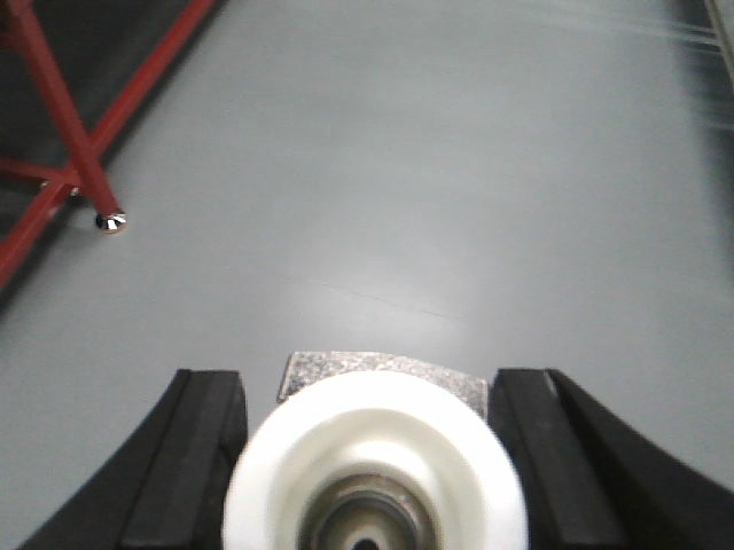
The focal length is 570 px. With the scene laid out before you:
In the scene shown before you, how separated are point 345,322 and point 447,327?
247 mm

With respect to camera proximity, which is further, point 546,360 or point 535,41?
point 535,41

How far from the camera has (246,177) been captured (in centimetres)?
160.9

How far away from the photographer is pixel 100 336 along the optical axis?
1.286m

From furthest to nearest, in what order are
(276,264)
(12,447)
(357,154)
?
(357,154), (276,264), (12,447)

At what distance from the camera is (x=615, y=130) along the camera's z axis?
1.860m

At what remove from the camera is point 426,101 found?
1.875 meters

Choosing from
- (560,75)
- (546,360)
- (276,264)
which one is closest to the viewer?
(546,360)

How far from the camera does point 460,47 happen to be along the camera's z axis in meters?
2.072

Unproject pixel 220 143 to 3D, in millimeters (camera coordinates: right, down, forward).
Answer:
(-430, -334, 1681)

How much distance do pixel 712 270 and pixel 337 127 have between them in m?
1.136

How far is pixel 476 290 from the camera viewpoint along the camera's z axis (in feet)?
4.723

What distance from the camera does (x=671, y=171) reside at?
1.765 m

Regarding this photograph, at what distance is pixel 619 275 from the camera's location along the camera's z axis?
4.933 feet

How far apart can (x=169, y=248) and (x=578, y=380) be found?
3.393 feet

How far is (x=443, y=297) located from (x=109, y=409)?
794mm

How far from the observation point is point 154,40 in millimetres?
1940

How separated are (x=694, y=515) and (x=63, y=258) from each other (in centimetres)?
154.0

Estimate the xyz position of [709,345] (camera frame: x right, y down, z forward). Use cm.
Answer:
(83.9, 21.9, 139.5)

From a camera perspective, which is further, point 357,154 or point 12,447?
point 357,154

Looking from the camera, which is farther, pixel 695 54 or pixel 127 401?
pixel 695 54

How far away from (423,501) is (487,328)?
1.294 metres

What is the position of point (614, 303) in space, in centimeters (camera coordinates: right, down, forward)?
(63.1, 12.0, 145.0)
